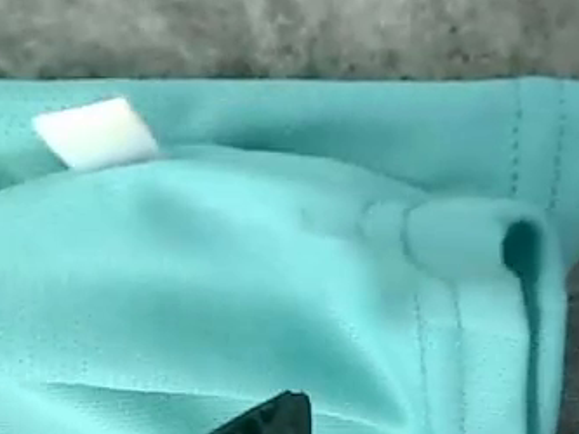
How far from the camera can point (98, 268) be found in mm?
141

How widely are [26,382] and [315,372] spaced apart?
0.194 feet

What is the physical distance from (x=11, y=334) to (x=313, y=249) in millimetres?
61

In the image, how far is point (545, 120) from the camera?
0.414ft

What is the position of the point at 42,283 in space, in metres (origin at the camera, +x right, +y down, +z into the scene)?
(-0.044, 0.012, 0.145)

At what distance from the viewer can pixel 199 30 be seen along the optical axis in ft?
0.425

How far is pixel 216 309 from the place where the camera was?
14.4cm

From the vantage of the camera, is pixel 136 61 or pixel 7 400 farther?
pixel 7 400

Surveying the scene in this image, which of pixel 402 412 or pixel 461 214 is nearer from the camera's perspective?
pixel 461 214

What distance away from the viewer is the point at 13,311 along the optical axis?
5.89 inches

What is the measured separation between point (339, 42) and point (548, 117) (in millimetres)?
36

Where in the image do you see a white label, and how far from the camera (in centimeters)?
[94,131], 13.5 centimeters

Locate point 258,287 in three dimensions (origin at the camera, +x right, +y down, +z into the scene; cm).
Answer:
(-0.6, 1.3, 14.0)

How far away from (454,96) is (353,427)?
7.8cm

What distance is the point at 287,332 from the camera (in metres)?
0.147

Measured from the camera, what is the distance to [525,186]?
0.434ft

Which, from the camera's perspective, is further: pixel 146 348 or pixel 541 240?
pixel 146 348

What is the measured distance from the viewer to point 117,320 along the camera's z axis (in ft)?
0.489
